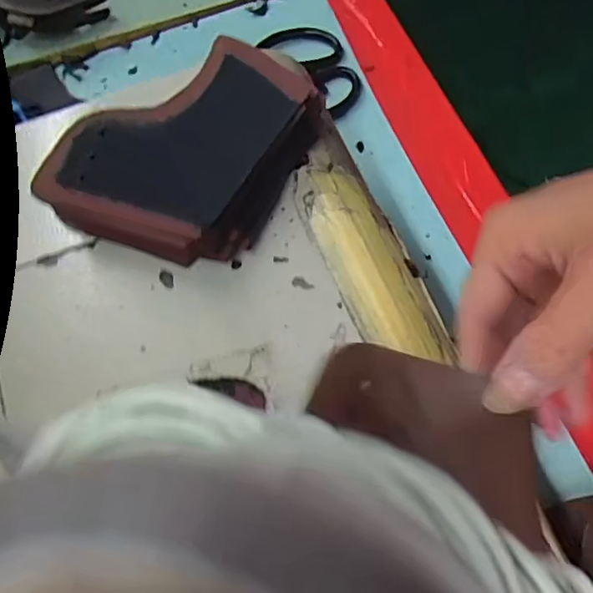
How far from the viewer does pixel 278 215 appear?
0.946 feet

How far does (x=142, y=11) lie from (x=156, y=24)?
28 millimetres

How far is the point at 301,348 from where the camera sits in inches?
10.30

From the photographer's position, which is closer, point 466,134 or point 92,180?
point 92,180

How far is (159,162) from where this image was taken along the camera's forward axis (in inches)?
10.82

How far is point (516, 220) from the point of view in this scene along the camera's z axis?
0.207 meters

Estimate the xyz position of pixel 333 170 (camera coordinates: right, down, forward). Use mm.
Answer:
(21, -70, 301)

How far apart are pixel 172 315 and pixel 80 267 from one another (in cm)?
5.9

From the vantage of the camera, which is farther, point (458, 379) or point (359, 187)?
point (359, 187)

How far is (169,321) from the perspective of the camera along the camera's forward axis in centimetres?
26.9

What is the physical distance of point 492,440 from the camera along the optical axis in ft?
0.726

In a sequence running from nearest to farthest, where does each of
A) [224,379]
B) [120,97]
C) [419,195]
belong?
1. [224,379]
2. [419,195]
3. [120,97]

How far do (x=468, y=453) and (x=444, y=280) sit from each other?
21.9 centimetres

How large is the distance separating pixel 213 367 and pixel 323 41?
371 millimetres

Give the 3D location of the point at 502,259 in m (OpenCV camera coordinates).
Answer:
(0.080, -0.014, 0.210)

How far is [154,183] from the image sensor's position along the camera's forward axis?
0.888 feet

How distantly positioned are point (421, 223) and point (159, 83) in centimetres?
28.2

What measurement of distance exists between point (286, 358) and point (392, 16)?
1.292ft

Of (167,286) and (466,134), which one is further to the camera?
(466,134)

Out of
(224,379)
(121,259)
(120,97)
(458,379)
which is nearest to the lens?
(458,379)

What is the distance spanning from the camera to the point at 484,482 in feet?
0.724

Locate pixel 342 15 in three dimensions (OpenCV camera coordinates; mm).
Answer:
(44, -270, 519)

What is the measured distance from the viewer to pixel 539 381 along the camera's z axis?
0.189 meters
